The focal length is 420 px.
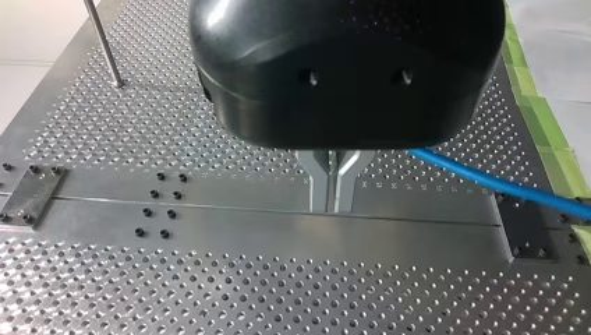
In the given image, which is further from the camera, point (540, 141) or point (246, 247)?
point (540, 141)

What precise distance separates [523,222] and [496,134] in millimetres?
164

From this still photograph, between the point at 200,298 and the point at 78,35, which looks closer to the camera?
the point at 200,298

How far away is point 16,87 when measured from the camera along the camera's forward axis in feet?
5.735

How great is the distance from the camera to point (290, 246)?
51.0cm

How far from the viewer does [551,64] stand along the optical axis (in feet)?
2.525

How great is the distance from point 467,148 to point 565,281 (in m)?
0.219

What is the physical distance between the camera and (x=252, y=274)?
0.484m

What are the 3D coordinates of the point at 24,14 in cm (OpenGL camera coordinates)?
(-107.9, 64.9, -165.3)

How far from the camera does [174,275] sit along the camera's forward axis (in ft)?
1.583

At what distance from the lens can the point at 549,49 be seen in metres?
0.806

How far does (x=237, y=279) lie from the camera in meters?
0.480

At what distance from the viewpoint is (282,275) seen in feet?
1.589

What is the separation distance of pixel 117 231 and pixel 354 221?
11.51 inches

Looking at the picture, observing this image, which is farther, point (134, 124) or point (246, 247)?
point (134, 124)

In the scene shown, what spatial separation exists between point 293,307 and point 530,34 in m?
0.729

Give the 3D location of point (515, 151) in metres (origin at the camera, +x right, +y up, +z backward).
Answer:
(0.313, 0.043, -0.621)

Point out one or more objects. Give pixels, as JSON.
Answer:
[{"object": "cable", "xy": [488, 183]}]
